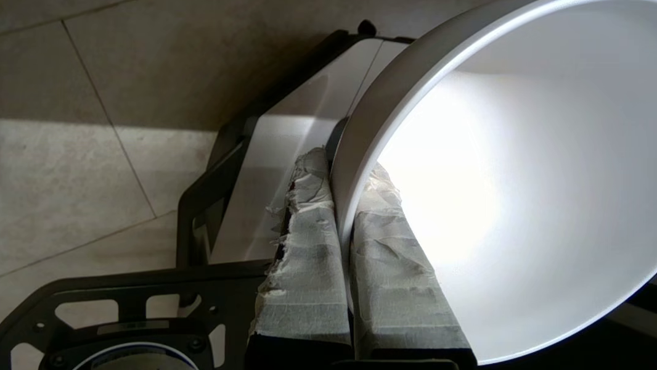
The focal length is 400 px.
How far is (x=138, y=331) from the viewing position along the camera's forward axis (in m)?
0.252

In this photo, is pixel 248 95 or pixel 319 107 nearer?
pixel 319 107

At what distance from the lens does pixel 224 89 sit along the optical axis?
64.3cm

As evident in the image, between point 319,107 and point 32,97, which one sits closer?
point 319,107

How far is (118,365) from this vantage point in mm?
230

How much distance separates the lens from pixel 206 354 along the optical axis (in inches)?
10.56

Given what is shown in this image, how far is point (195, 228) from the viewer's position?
48.7 cm

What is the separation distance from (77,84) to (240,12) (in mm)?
267

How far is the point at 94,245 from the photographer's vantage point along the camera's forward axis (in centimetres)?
64.7

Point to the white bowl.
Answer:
[531,176]

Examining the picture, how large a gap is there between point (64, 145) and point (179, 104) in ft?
0.607

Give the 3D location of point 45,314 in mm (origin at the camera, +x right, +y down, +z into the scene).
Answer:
(-178, 81, 236)

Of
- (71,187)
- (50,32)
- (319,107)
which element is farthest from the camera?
(71,187)

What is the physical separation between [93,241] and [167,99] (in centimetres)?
27.2

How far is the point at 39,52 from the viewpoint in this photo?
53.1 centimetres

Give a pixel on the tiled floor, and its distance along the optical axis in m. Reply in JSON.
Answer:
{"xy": [94, 164], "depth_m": 0.609}

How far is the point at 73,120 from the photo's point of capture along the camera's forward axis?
1.891ft

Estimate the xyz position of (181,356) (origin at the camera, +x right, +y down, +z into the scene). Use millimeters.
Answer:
(-98, 114, 257)

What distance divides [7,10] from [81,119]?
0.536ft
